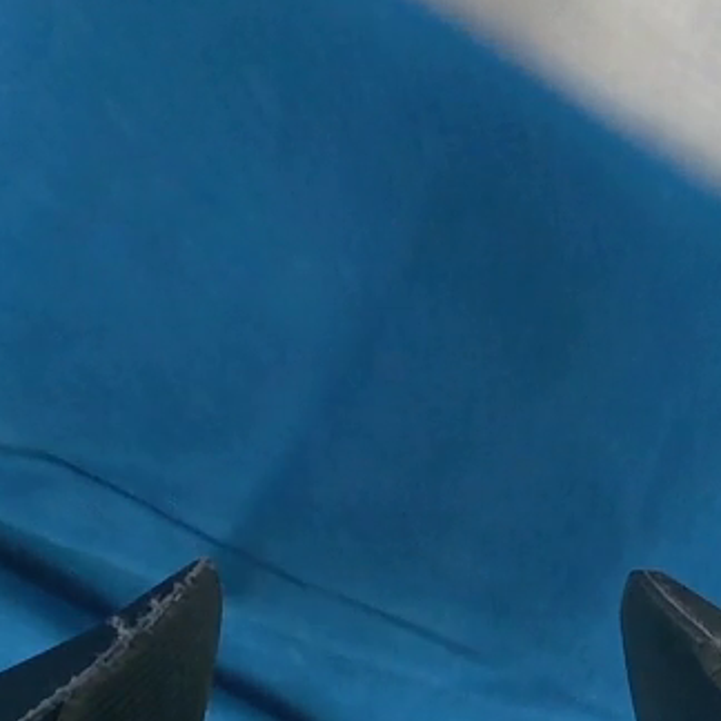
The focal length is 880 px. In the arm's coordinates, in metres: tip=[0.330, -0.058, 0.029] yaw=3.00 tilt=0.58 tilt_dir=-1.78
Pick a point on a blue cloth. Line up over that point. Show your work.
Blue cloth: pixel (181, 252)
Spot straight below the gripper: (424, 550)
Offset right in the image ≈ -0.041 m
Offset up in the image ≈ 0.055 m
Image right, in the arm's axes = (cos(yaw), sin(yaw)) = (cos(3.00), sin(3.00)) = (-0.990, 0.141)
Image up, in the arm's axes = (-sin(yaw), cos(yaw)) = (-0.141, -0.990)
Move = offset right × image right + offset up × image up = -0.041 × (-0.990, 0.141) + 0.055 × (-0.141, -0.990) = (0.033, -0.060) m
Target = tip + move = (0.330, -0.058) + (0.033, -0.060) = (0.363, -0.118) m
Distance to move = √(0.033² + (-0.060)²) = 0.068 m
Lined up already (within 0.02 m)? 0.068 ≥ 0.02, so no
